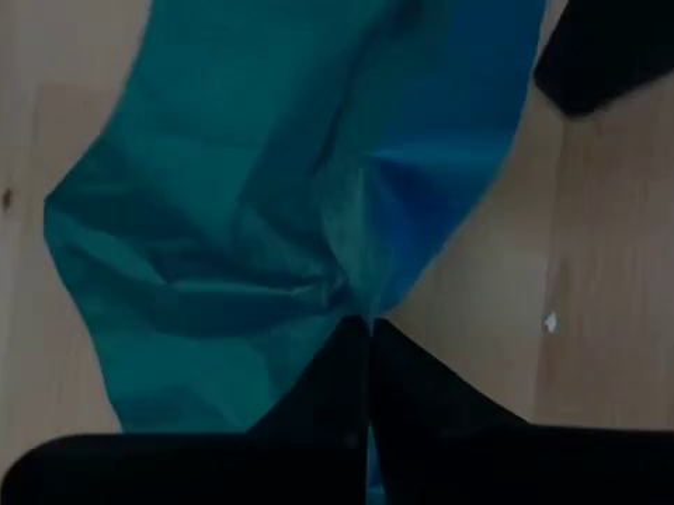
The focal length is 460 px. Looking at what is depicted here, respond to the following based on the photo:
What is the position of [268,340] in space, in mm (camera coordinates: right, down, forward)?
(-25, 33, 168)

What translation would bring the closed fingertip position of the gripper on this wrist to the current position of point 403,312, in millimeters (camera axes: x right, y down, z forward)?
(21, 7, 90)

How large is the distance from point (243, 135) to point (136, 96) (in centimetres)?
5.0

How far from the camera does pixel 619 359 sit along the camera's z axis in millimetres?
191

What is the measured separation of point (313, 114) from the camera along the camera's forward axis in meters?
0.171

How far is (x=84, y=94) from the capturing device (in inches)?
7.97

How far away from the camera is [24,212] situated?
20.6 cm

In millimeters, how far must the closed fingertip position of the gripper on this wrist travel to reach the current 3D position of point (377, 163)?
63

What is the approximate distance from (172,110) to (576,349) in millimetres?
195

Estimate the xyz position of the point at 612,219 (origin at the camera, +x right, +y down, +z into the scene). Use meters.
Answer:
(0.118, -0.014, 0.195)

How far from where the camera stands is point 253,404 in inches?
6.75

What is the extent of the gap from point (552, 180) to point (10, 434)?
271 mm

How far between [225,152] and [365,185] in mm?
63

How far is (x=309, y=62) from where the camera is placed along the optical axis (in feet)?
0.562

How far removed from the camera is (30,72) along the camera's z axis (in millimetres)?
204

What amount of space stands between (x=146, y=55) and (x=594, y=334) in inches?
8.69

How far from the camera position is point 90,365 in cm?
20.1

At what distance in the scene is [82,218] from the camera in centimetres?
18.3

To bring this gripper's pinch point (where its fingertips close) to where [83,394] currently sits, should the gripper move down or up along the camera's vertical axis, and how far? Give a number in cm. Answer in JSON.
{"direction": "down", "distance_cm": 4.6}

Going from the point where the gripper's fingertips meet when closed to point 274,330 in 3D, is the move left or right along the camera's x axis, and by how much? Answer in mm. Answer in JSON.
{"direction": "left", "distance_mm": 31}

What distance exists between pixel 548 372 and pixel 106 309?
0.185 m

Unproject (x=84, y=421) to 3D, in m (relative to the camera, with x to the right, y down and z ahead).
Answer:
(-0.114, 0.076, 0.200)
